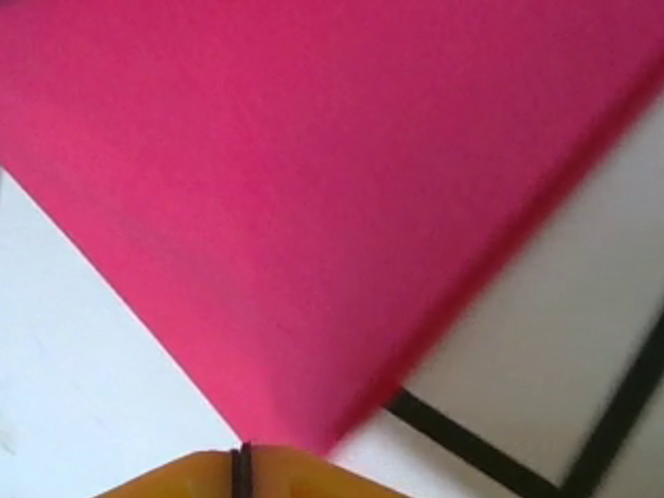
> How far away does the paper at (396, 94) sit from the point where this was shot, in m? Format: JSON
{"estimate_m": 0.100}
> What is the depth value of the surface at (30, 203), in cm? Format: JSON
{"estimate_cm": 13.3}
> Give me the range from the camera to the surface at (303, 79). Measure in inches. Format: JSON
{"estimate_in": 4.2}
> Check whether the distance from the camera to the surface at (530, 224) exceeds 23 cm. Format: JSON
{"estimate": false}
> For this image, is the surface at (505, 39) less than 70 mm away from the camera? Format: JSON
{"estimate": false}
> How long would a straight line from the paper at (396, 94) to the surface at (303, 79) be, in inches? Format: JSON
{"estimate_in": 0.5}
